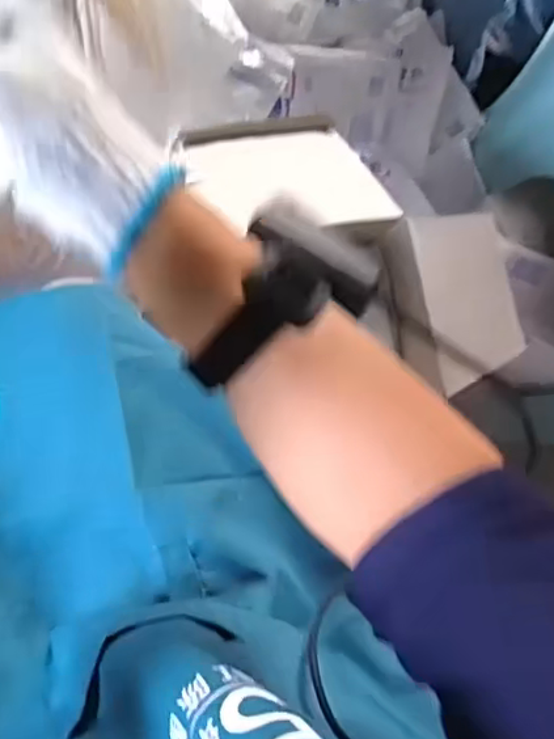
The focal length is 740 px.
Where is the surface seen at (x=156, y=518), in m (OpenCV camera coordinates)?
(-0.087, 0.106, 0.505)

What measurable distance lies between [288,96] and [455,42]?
0.243 metres

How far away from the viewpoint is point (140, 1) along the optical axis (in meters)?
0.597

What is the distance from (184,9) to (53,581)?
47.8 centimetres

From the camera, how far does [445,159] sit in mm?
1165

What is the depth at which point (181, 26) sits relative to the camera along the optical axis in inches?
26.32

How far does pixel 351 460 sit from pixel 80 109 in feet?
0.606

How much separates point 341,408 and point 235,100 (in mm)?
784

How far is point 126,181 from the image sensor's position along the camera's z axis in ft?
1.055

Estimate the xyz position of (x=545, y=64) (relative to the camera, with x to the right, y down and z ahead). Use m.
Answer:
(0.309, -0.358, 1.041)

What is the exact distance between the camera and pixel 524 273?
49.99 inches

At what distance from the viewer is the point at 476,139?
1.154 metres

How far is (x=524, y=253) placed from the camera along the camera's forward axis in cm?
132.0

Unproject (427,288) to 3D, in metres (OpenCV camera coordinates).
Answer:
(0.144, -0.075, 0.829)

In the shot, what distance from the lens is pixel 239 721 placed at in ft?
0.932

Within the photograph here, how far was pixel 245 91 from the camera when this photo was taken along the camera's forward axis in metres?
1.017
